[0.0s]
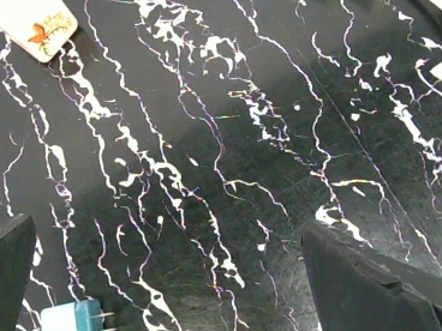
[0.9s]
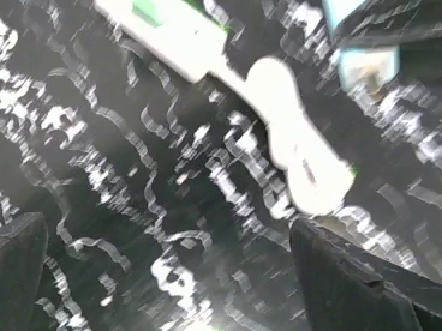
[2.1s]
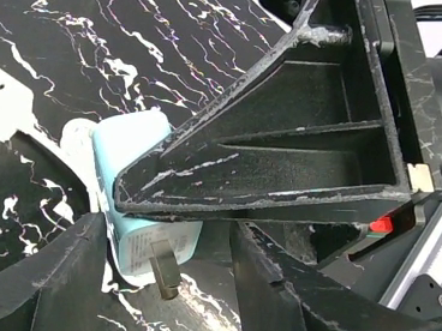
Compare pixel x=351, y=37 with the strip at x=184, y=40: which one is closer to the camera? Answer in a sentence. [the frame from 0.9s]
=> Pixel x=351, y=37 is closer to the camera.
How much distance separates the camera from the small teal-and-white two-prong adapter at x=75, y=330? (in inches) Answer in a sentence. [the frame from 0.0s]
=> It's about 14.3 inches away.
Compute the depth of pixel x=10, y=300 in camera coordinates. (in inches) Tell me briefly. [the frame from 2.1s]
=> 3.1 inches, roughly.
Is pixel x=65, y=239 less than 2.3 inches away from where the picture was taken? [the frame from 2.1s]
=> No.
